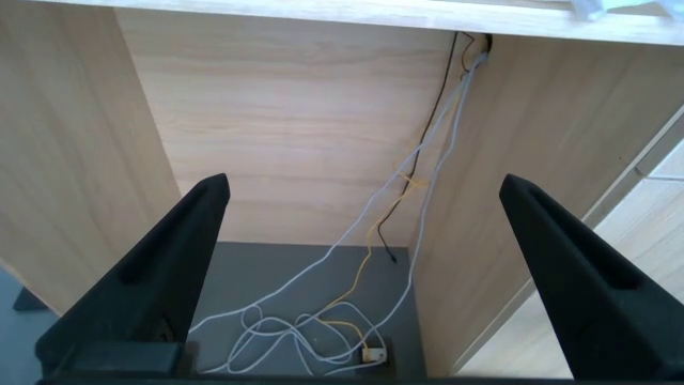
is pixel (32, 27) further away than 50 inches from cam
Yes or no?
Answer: No.
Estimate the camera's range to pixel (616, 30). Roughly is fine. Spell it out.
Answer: Nine inches.
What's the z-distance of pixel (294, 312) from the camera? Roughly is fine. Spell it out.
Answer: Forty-two inches.
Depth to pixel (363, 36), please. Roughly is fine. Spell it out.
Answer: Twenty-nine inches.
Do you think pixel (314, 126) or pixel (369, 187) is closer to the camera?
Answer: Pixel (314, 126).
